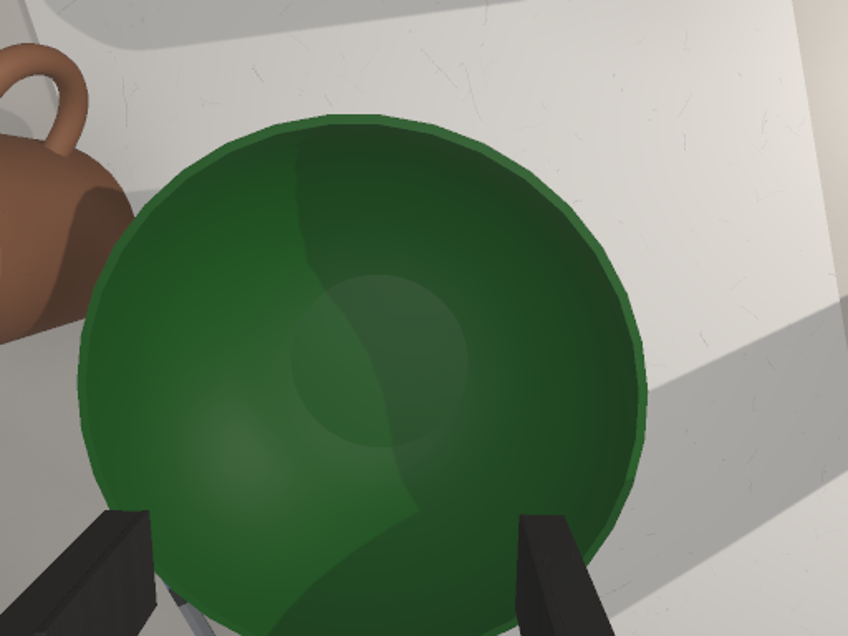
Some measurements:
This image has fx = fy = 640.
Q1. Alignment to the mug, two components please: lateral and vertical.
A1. 11.2cm left / 6.3cm up

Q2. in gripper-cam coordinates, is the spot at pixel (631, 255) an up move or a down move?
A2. Up

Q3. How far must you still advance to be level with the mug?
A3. Roughly 11.5cm

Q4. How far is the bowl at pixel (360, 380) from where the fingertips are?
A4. Roughly 16.2cm

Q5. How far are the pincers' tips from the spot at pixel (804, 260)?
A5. Roughly 24.1cm

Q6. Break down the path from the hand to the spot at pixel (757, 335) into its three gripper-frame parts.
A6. 16.0cm right / 0.7cm up / 15.9cm forward

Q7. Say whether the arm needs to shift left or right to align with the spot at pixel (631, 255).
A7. Right

